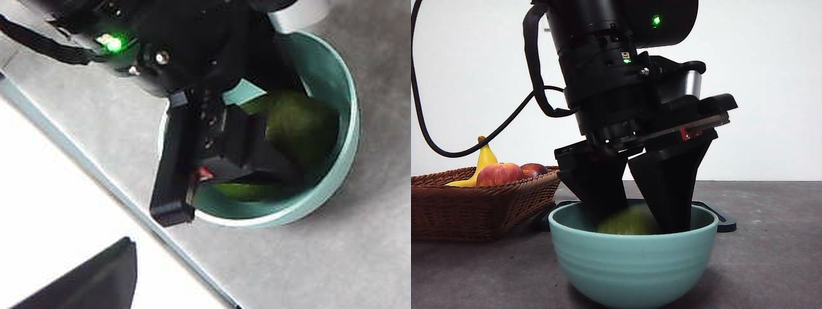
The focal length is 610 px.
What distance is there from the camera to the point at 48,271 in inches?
17.64

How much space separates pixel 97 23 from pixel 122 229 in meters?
0.219

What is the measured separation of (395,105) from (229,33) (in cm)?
14.2

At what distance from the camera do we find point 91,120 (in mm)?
481

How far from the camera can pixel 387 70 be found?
37.2 cm

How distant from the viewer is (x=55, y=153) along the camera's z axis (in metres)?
0.486

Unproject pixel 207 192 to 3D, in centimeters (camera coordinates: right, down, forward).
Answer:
(0.1, 2.2, 36.1)

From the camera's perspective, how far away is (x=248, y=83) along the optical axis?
36.5 centimetres

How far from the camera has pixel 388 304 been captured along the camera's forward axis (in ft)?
1.070

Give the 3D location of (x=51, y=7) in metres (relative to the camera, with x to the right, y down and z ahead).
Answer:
(-0.055, -0.053, 0.230)

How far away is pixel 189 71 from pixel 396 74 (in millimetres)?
165

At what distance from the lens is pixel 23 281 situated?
0.456 m

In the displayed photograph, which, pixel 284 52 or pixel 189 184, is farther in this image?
pixel 284 52

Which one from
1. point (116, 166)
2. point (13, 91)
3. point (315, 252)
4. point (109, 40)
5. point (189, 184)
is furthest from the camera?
point (13, 91)

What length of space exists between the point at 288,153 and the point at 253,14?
80 mm

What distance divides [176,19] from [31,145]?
28.6 cm

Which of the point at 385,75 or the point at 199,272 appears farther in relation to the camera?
the point at 199,272

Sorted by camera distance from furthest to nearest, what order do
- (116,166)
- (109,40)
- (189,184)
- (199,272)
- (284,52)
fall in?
(116,166) → (199,272) → (284,52) → (189,184) → (109,40)

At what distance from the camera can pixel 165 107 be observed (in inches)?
17.72

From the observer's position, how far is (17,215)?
48.1cm

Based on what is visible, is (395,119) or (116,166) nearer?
(395,119)

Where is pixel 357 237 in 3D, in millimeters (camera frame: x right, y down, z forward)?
(86, 48, 347)

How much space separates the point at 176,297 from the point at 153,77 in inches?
7.12
